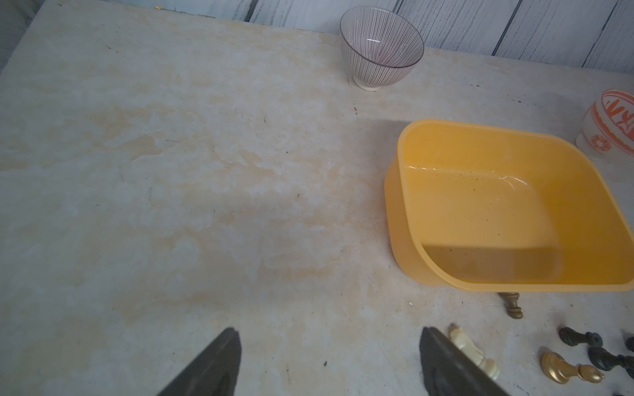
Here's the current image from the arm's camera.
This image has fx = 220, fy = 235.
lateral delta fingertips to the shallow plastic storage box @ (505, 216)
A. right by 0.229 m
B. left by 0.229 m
A
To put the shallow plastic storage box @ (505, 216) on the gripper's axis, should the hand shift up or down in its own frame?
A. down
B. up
A
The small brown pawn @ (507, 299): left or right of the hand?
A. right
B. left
A
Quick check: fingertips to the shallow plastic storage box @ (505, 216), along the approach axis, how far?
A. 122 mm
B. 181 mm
B
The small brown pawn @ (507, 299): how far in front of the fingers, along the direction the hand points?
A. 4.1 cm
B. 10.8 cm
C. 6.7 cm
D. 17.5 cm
B
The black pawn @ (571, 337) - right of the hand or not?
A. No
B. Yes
B
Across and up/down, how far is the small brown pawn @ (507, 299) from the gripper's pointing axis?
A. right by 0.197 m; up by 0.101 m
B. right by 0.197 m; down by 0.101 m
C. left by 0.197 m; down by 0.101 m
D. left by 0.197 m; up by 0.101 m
B
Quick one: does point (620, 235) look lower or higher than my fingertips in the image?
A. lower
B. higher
B
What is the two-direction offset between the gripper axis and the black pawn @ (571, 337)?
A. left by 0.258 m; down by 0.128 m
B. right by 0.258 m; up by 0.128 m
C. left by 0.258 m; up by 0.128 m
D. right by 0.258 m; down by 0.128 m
D
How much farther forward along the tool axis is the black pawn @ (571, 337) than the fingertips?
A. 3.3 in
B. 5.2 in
A
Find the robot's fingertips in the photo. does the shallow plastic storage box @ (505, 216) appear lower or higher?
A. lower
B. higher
B
